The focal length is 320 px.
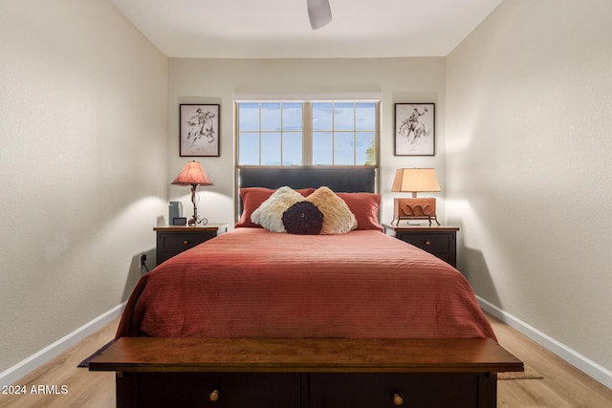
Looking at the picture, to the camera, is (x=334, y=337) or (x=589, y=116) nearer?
(x=334, y=337)

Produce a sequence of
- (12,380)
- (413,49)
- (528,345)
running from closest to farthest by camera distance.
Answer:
(12,380) → (528,345) → (413,49)

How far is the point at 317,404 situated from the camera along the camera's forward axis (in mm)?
1270

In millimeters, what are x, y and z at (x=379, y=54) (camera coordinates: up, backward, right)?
(1643, -3562, 806)

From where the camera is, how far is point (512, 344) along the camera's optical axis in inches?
89.4

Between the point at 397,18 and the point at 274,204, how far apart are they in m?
1.99

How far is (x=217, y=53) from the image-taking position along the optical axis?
3.52 m

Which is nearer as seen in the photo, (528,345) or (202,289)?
(202,289)

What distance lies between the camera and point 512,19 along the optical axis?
255 cm

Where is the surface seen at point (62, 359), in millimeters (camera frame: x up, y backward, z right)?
(-983, -2039, -1535)

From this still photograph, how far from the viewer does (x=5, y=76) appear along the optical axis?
1.74 m

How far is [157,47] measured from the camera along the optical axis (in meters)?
3.41

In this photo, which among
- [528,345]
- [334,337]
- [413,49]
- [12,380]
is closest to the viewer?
[334,337]

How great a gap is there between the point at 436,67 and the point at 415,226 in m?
1.89

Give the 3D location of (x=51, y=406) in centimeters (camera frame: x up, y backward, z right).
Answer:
(-98, -157, -124)

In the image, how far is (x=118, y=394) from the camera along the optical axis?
1262 millimetres

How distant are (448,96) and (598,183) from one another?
2.05m

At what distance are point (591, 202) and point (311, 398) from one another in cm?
190

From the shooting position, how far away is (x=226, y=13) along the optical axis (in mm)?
2803

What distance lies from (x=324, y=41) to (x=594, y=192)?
258 centimetres

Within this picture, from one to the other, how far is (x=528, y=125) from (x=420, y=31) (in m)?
1.41

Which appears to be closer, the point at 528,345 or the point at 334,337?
the point at 334,337

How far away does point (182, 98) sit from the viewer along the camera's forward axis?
365 cm
